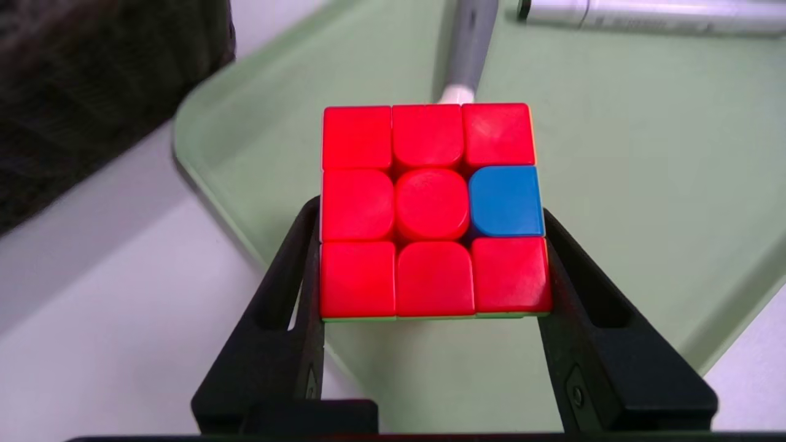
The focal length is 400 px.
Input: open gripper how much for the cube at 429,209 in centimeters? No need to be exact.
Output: 6 centimeters
